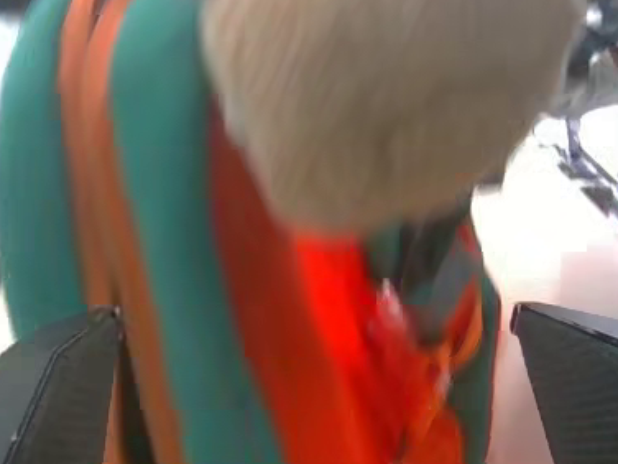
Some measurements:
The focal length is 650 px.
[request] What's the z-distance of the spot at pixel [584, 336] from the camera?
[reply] Somewhere near 8.8 cm.
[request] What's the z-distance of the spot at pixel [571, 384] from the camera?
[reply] Somewhere near 9.1 cm.
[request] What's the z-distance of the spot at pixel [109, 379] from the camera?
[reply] Somewhere near 9.8 cm.
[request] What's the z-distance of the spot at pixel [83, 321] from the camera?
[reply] Somewhere near 8.7 cm.
